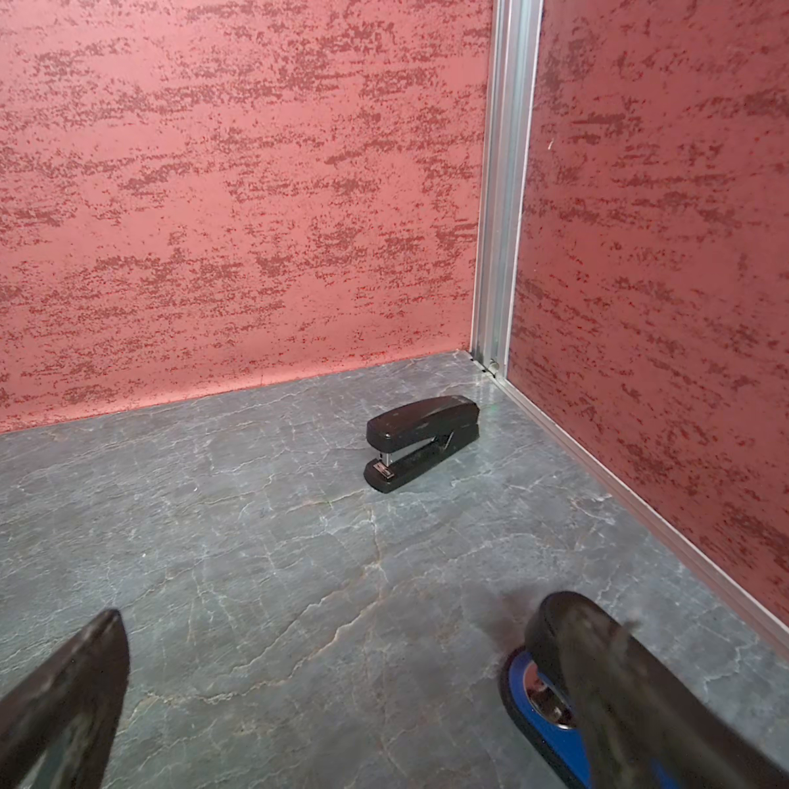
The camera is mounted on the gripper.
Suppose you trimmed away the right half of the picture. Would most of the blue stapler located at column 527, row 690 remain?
no
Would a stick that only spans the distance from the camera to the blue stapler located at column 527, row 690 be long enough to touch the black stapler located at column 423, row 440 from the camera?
no
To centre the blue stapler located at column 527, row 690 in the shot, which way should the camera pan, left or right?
right
